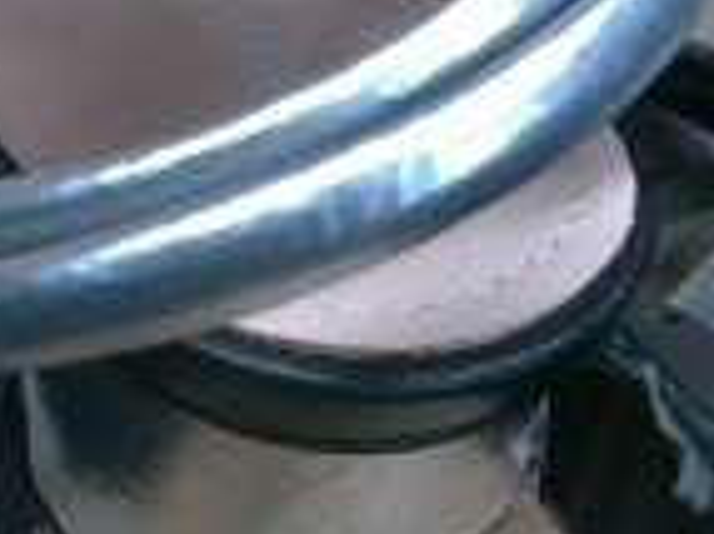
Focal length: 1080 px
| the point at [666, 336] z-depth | 0.088 m. |
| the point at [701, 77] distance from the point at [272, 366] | 0.104 m. |
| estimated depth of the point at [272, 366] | 0.066 m. |
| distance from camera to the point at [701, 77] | 0.152 m. |
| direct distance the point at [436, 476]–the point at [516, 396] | 0.011 m. |
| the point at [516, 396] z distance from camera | 0.073 m. |
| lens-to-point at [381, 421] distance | 0.069 m. |
